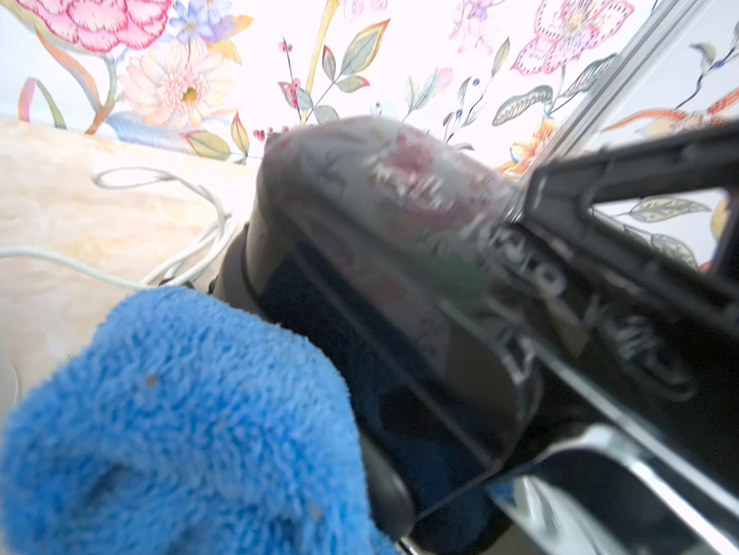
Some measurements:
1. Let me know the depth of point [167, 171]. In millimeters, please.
411 millimetres.
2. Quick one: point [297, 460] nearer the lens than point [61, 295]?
Yes.
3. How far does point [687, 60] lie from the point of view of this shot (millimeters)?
608 millimetres.
